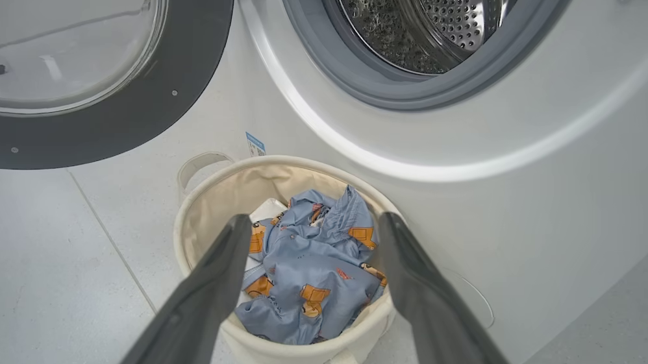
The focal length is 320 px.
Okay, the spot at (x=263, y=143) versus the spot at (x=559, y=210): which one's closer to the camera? The spot at (x=559, y=210).
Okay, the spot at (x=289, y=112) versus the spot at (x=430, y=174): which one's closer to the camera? The spot at (x=430, y=174).
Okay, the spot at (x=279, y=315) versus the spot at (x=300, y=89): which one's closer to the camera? The spot at (x=279, y=315).
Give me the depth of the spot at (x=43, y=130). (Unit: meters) Around 0.385 m.
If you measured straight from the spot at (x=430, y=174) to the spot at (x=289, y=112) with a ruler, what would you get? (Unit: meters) Around 0.243 m.
